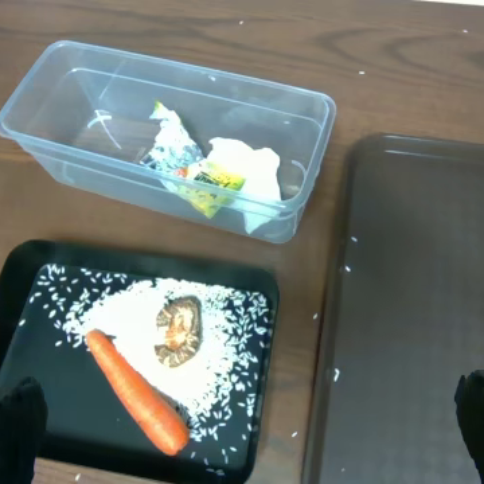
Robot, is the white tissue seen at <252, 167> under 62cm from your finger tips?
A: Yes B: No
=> A
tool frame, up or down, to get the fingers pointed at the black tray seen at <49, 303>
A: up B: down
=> B
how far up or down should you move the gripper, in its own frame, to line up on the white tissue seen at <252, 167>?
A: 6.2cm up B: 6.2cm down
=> B
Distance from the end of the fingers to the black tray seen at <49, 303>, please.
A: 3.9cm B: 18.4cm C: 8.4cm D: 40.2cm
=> D
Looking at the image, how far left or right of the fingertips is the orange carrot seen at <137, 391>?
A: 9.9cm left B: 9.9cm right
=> A
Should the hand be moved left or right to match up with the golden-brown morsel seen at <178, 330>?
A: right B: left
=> B
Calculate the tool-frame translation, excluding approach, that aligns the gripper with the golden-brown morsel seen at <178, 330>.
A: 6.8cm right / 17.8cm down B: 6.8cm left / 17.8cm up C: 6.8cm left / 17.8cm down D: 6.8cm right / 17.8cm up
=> C
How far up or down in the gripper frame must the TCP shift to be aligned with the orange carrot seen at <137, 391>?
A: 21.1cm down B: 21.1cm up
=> A
